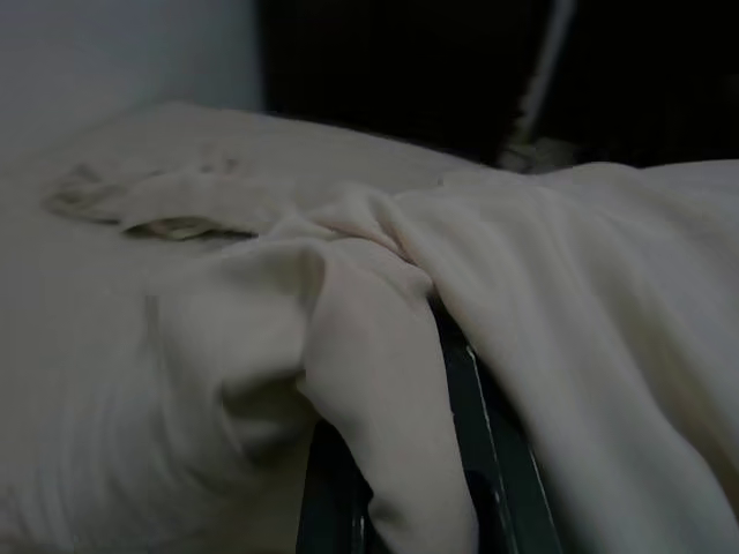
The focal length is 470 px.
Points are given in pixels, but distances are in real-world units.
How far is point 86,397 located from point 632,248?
1.693 feet

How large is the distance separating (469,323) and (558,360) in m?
0.02

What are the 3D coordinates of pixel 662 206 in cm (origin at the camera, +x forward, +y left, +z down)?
(12.8, -8.0, -1.9)

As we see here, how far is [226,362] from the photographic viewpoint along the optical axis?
0.08 meters

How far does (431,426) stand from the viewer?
6.3 centimetres

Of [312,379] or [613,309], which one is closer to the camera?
[312,379]

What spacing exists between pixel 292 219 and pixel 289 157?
31.75 inches

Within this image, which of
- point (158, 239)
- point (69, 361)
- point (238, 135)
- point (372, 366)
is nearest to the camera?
point (372, 366)

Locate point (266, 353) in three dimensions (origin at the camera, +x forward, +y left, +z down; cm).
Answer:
(8.1, 1.8, 1.4)

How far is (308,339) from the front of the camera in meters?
0.07

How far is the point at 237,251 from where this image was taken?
0.344ft

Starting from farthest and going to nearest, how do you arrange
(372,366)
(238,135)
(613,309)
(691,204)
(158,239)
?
(238,135), (158,239), (691,204), (613,309), (372,366)

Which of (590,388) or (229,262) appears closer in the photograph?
(590,388)

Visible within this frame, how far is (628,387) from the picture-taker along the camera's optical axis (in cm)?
7.5

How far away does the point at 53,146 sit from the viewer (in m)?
0.85

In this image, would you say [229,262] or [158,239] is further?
[158,239]

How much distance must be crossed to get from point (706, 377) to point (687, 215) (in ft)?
0.20

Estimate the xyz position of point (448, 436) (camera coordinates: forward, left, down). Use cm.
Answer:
(6.3, -1.0, 2.2)

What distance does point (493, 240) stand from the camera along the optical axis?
0.351ft

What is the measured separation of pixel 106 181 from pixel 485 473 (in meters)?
0.76

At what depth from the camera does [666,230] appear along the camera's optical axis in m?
0.12

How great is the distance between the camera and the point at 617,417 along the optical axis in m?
0.07

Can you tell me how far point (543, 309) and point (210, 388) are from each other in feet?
0.20
